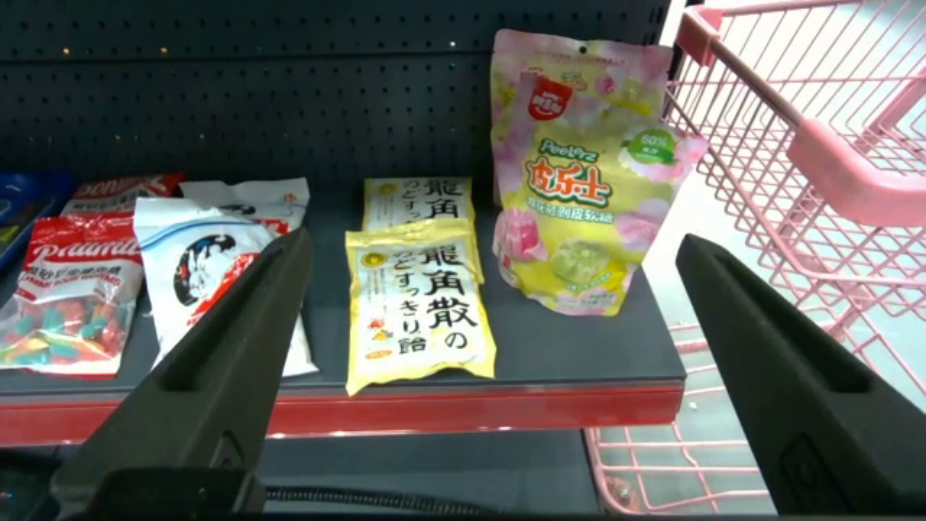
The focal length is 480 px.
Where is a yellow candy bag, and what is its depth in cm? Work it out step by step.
Location: (420, 320)
Edge pixels: (351, 312), (477, 296)
Apparent size = sqrt((477 - 351)^2 + (312 - 296)^2) = 127 px
Physical size: about 11.3 cm
Distance from the camera = focal length * physical size / apparent size = 480 * 11.3 / 127 = 42.7 cm
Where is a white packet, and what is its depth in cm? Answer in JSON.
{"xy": [200, 243], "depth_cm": 41.8}
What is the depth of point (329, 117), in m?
0.515
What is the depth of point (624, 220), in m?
0.376
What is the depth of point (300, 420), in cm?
39.5
